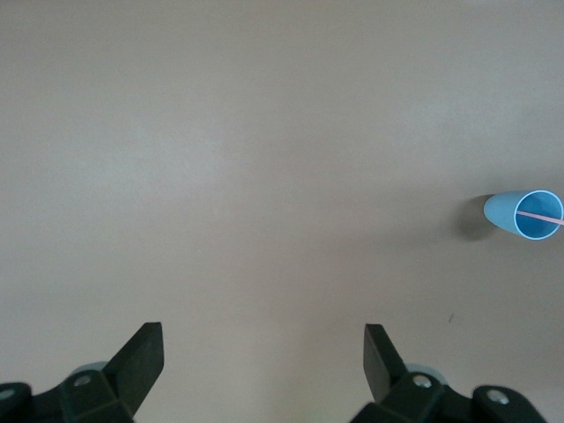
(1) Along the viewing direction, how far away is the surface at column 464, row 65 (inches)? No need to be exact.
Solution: It's about 24 inches away.
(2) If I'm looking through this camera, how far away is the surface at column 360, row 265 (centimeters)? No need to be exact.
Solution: Maybe 64 centimeters.
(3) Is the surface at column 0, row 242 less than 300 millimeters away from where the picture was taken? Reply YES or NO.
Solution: NO.
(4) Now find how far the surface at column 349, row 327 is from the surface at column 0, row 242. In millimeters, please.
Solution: Somewhere around 674 millimeters.
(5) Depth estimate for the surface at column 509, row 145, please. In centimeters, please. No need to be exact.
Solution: Maybe 62 centimeters.
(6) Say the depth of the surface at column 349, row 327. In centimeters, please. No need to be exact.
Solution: Somewhere near 65 centimeters.
